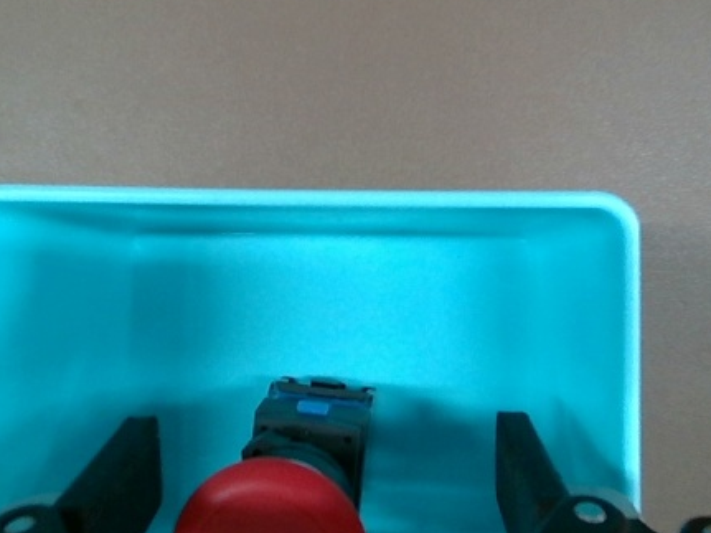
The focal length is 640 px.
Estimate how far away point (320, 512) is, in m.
0.119
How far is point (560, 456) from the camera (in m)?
0.164
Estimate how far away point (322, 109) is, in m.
0.204
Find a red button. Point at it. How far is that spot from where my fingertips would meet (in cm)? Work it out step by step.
Where the fingertips would meet: at (329, 435), depth ≈ 16.4 cm
Red button: at (268, 520), depth ≈ 11.8 cm
Ahead = object depth − fingertip depth = 11.8 − 16.4 = -4.6 cm
Right of the fingertips ≈ -0.9 cm
Down from the fingertips ≈ -0.1 cm
Distance = √(ahead² + right² + down²) = √((-4.6)² + (-0.9)² + (-0.1)²) = 4.7 cm
